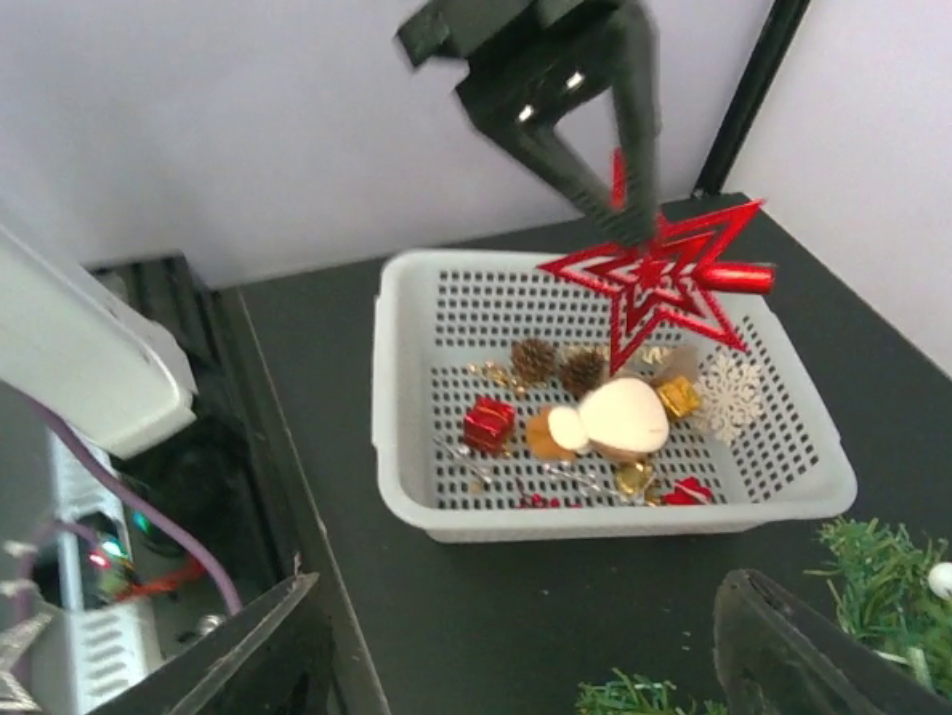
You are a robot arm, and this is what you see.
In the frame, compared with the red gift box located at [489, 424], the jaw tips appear lower.
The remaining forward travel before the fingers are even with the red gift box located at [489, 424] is 0.392 metres.
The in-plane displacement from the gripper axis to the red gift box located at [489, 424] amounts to 0.024 metres left and 0.188 metres down.
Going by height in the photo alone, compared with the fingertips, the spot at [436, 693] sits lower.
